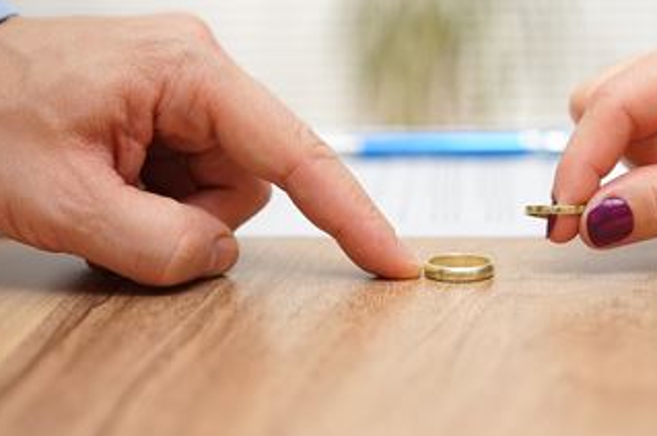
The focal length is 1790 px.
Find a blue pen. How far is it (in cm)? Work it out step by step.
Pixel: (447, 142)
Endpoints: (328, 142), (565, 142)
Apparent size = 565 - 328 = 237 px
Real size ≈ 11.7 cm
Depth = focal length × real size / apparent size = 1790 × 11.7 / 237 = 88.4 cm
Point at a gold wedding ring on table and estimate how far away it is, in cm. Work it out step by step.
Pixel: (458, 268)
Endpoints: (425, 268), (493, 268)
Apparent size = 493 - 425 = 68 px
Real size ≈ 2.0 cm
Depth = focal length × real size / apparent size = 1790 × 2.0 / 68 = 52.6 cm
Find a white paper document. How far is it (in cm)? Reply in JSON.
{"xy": [450, 198], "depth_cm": 69.1}
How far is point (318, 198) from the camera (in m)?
0.514
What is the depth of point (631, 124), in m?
0.544
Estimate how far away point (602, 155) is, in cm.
53.6
